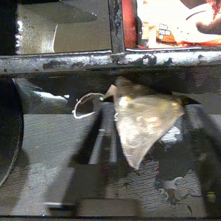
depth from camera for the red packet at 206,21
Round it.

The range from the camera to the red packet at 206,21 is 9 centimetres.

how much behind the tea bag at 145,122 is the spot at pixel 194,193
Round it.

The extra depth of the spot at pixel 194,193 over the tea bag at 145,122 is 2 centimetres.

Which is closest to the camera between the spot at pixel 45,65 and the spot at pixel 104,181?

Out of the spot at pixel 45,65 and the spot at pixel 104,181, closest to the camera is the spot at pixel 45,65.

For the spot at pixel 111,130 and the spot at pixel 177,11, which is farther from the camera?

Of the pair the spot at pixel 111,130 and the spot at pixel 177,11, the one farther out is the spot at pixel 111,130.

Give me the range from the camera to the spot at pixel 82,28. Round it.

The spot at pixel 82,28 lies at roughly 13 centimetres from the camera.

